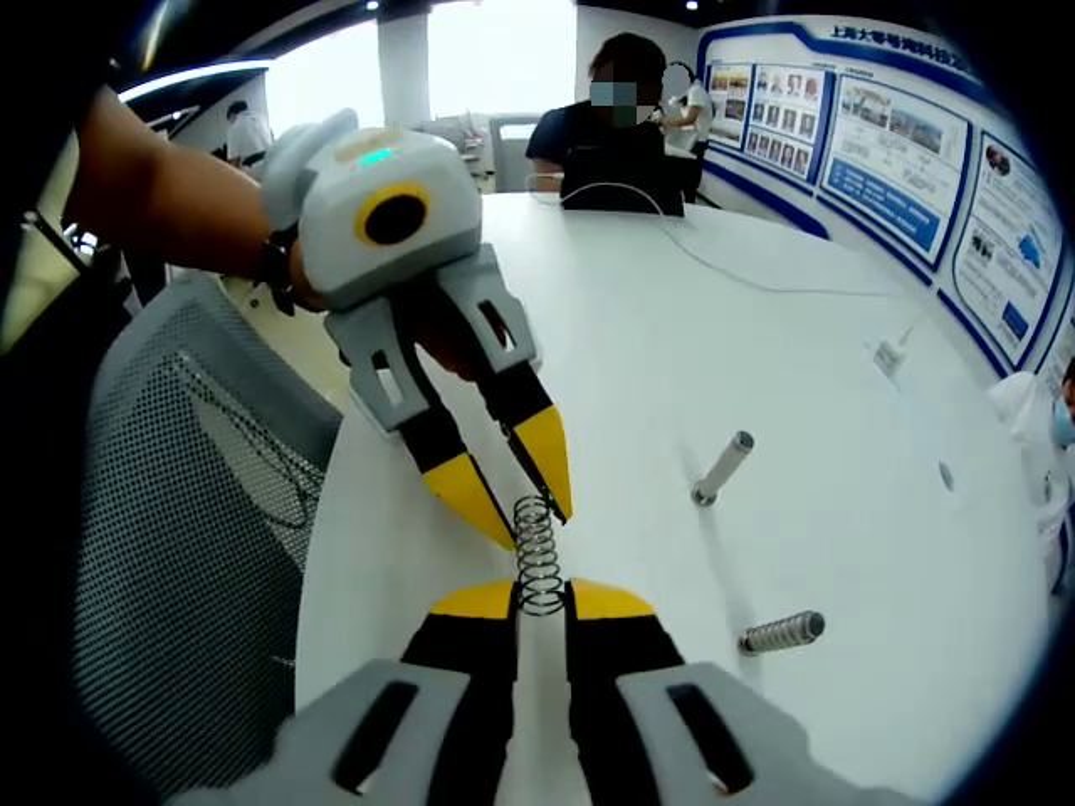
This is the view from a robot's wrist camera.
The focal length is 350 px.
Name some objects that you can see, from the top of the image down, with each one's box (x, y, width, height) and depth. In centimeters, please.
- gray mesh chair: [489, 114, 50, 79]; 109.3 cm
- black laptop: [561, 146, 123, 71]; 48.6 cm

